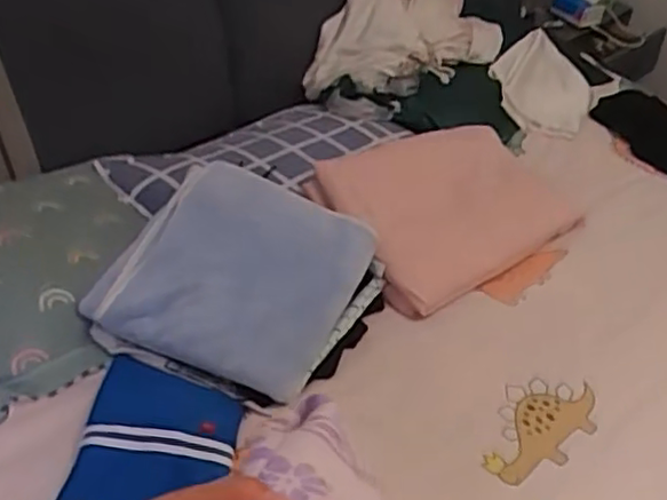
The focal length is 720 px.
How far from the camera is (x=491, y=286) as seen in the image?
1246mm

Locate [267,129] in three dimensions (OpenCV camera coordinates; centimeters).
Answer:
(-13.0, -24.3, 148.3)

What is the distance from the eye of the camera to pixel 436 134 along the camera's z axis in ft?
4.67

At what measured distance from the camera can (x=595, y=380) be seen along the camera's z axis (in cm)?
107.7

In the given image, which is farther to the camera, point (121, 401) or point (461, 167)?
point (461, 167)

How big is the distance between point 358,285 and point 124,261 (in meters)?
0.36

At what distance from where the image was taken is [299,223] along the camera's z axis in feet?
3.92

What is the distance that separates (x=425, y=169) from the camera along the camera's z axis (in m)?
1.37

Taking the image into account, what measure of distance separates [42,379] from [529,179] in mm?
937

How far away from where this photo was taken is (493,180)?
1.40 meters

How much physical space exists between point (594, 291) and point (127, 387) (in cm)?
78.7

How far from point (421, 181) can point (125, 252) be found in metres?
0.54

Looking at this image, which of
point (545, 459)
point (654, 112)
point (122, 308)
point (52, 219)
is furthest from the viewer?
point (654, 112)

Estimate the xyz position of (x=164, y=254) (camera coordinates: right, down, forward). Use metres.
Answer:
(-0.259, 0.007, 1.156)

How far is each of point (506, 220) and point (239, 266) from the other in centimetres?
51.7

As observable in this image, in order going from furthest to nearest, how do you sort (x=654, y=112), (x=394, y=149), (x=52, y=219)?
(x=654, y=112), (x=394, y=149), (x=52, y=219)

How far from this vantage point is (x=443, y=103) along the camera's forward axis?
156.5 centimetres

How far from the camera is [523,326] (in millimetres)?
1179

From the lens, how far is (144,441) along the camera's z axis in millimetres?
978

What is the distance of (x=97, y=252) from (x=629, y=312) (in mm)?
885

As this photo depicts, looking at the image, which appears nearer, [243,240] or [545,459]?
[545,459]

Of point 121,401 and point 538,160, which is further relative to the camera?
point 538,160

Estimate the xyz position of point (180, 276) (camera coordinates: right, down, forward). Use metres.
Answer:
(-0.228, 0.040, 1.123)
